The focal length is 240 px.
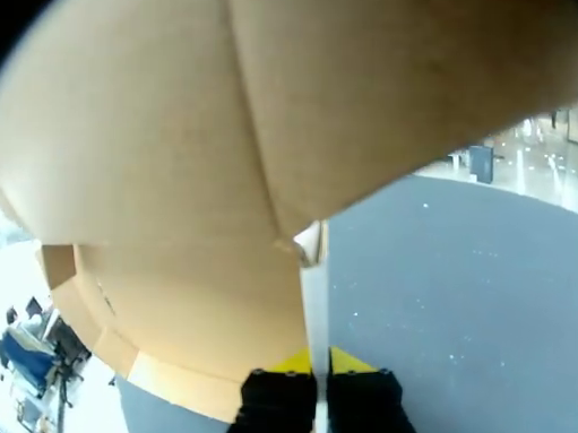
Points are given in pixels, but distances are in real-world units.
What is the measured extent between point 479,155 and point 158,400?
240.5 cm

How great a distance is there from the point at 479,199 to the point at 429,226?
0.124m

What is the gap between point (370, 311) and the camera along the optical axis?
0.726 ft

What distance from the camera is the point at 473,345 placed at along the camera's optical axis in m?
0.137

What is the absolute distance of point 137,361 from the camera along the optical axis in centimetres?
17.3

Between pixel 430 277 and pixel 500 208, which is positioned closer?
pixel 430 277

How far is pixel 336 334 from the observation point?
213mm

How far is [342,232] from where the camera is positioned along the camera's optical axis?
1.207 ft

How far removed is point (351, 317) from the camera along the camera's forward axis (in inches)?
8.87

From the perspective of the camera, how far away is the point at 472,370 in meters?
0.119

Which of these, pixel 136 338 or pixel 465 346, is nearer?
pixel 465 346

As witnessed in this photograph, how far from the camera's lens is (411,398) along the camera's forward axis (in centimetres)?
12.7

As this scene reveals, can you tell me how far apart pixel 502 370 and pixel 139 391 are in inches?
17.50

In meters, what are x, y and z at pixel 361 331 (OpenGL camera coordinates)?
(0.070, -0.112, -0.205)

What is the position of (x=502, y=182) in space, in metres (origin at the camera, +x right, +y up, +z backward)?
(1.958, 0.431, -1.540)

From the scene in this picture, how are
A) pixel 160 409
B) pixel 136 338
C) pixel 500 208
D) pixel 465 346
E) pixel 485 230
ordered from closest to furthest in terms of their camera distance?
pixel 465 346 < pixel 136 338 < pixel 160 409 < pixel 485 230 < pixel 500 208

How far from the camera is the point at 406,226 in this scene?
32.0 cm

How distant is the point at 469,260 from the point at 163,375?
1.158ft

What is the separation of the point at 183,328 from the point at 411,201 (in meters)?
0.384

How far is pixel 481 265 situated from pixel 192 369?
0.319 meters

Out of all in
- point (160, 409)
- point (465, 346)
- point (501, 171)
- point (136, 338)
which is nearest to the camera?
point (465, 346)

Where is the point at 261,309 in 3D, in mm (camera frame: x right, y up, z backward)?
(-13, -41, -101)

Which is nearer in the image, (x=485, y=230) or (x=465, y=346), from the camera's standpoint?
(x=465, y=346)
